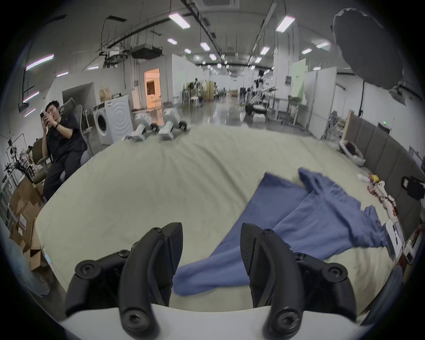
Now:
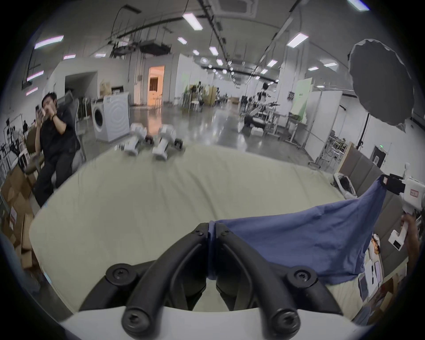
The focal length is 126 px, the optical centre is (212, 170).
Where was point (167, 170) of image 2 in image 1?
[174, 145]
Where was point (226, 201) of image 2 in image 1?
[235, 163]
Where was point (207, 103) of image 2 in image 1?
[206, 98]
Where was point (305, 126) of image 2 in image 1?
[305, 107]
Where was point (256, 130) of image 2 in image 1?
[258, 117]
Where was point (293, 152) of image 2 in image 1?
[298, 134]
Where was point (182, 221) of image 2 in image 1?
[194, 180]
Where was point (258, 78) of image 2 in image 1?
[253, 67]
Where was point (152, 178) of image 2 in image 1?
[161, 153]
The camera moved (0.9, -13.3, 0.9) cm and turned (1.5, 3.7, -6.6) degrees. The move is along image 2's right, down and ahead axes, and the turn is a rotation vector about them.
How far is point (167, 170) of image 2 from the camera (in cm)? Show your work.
In image 1: (174, 145)
Lens distortion: small
Corrected for the turn = (174, 145) rotated by (-1.5, -3.7, 6.6) degrees = (168, 143)
Shift in y = 143 − 170 = -27 px
Pixels from centre = 143 − 170 = -27 px
Depth = (focal length × move down − pixels from centre × move ahead) / shift = (126 × (-13.3) − (-27) × 0.9) / (-27) = (-1675.8 − (-24.3)) / (-27) = -1651.5 / (-27) = 61.2 cm
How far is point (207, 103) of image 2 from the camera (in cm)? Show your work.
In image 1: (206, 98)
Lens distortion: too large to triangulate
Estimated depth ≈ 611.6 cm
